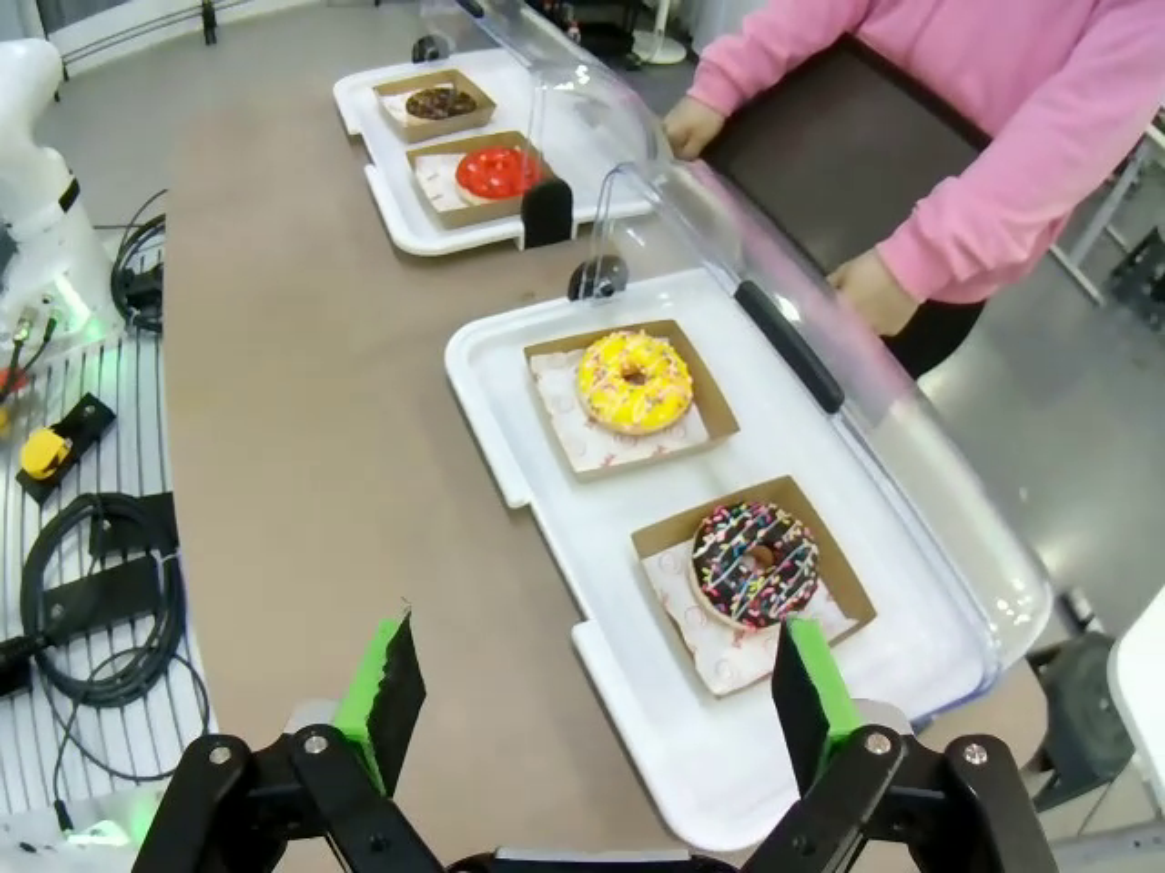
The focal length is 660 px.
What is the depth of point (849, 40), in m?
0.683
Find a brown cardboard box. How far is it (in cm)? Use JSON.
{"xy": [414, 131], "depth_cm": 73.6}
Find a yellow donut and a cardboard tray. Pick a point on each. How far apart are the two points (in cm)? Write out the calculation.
Yellow donut: pixel (632, 377), depth ≈ 53.9 cm
Cardboard tray: pixel (466, 217), depth ≈ 64.9 cm
Difference across the image ≈ 24.4 cm
Depth difference = 64.9 - 53.9 = 11.0 cm
Total distance = √(difference across the image² + depth difference²) = √(24.4² + 11.0²) = 26.8 cm
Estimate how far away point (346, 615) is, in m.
0.434
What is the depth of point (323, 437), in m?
0.511
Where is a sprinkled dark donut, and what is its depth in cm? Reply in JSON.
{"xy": [754, 555], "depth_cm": 44.7}
